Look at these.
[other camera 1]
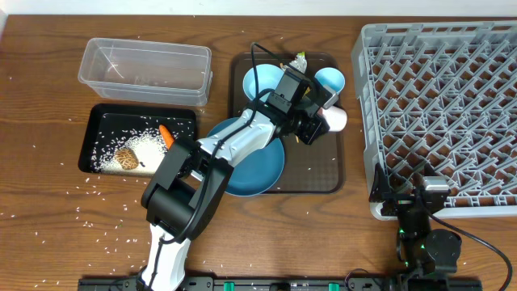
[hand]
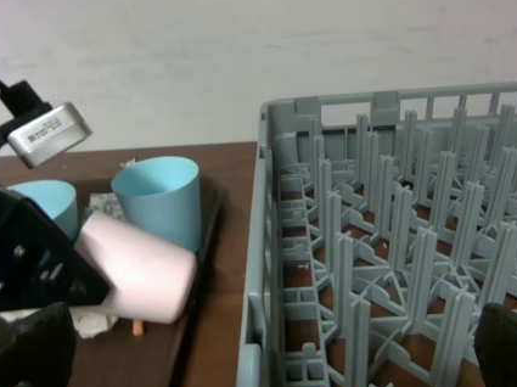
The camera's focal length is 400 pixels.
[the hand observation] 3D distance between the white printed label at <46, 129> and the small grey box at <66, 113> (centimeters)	1.5
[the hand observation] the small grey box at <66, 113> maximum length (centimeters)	4.2
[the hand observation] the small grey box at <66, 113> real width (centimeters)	2.3
